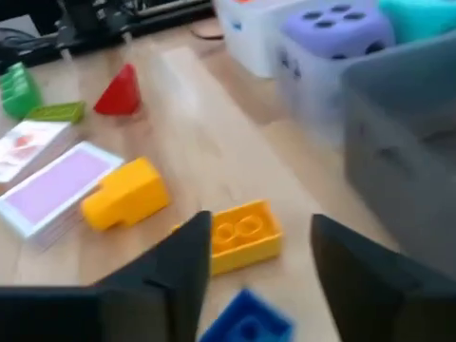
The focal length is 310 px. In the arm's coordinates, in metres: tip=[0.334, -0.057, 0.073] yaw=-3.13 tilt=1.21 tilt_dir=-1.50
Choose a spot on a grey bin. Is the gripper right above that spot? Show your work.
Grey bin: pixel (440, 95)
Spot straight below the gripper: (277, 317)
Gap right in the image: about 0.145 m
Gap up in the image: about 0.151 m
Image right, in the arm's axes = (cos(yaw), sin(yaw)) = (cos(-3.13), sin(-3.13)) = (-1.000, -0.012)
Image up, in the arm's axes = (-sin(yaw), cos(yaw)) = (0.012, -1.000)
Move = gap right * image right + gap up * image up = 0.145 * (-1.000, -0.012) + 0.151 * (0.012, -1.000) = (-0.143, -0.153) m
Goal = tip + move = (0.334, -0.057) + (-0.143, -0.153) = (0.191, -0.210) m
Distance to move = sqrt((-0.143)^2 + (-0.153)^2) = 0.209 m
Lined up (within 0.02 m)? 0.209 >= 0.02, so no
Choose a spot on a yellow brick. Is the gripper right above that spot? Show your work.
Yellow brick: pixel (130, 196)
Spot straight below the gripper: (277, 317)
Gap right in the image: about -0.095 m
Gap up in the image: about 0.086 m
Image right, in the arm's axes = (cos(yaw), sin(yaw)) = (cos(-3.13), sin(-3.13)) = (-1.000, -0.012)
Image up, in the arm's axes = (-sin(yaw), cos(yaw)) = (0.012, -1.000)
Move = gap right * image right + gap up * image up = -0.095 * (-1.000, -0.012) + 0.086 * (0.012, -1.000) = (0.096, -0.085) m
Goal = tip + move = (0.334, -0.057) + (0.096, -0.085) = (0.430, -0.142) m
Distance to move = sqrt(0.096^2 + (-0.085)^2) = 0.128 m
Lined up (within 0.02 m)? 0.128 >= 0.02, so no
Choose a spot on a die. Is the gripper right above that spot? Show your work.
Die: pixel (424, 19)
Spot straight below the gripper: (277, 317)
Gap right in the image: about 0.143 m
Gap up in the image: about 0.198 m
Image right, in the arm's axes = (cos(yaw), sin(yaw)) = (cos(-3.13), sin(-3.13)) = (-1.000, -0.012)
Image up, in the arm's axes = (-sin(yaw), cos(yaw)) = (0.012, -1.000)
Move = gap right * image right + gap up * image up = 0.143 * (-1.000, -0.012) + 0.198 * (0.012, -1.000) = (-0.141, -0.200) m
Goal = tip + move = (0.334, -0.057) + (-0.141, -0.200) = (0.193, -0.257) m
Distance to move = sqrt((-0.141)^2 + (-0.200)^2) = 0.245 m
Lined up (within 0.02 m)? 0.245 >= 0.02, so no
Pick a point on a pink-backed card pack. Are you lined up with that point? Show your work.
Pink-backed card pack: pixel (37, 205)
Spot straight below the gripper: (277, 317)
Gap right in the image: about -0.178 m
Gap up in the image: about 0.094 m
Image right, in the arm's axes = (cos(yaw), sin(yaw)) = (cos(-3.13), sin(-3.13)) = (-1.000, -0.012)
Image up, in the arm's axes = (-sin(yaw), cos(yaw)) = (0.012, -1.000)
Move = gap right * image right + gap up * image up = -0.178 * (-1.000, -0.012) + 0.094 * (0.012, -1.000) = (0.179, -0.092) m
Goal = tip + move = (0.334, -0.057) + (0.179, -0.092) = (0.513, -0.149) m
Distance to move = sqrt(0.179^2 + (-0.092)^2) = 0.201 m
Lined up (within 0.02 m)? 0.201 >= 0.02, so no
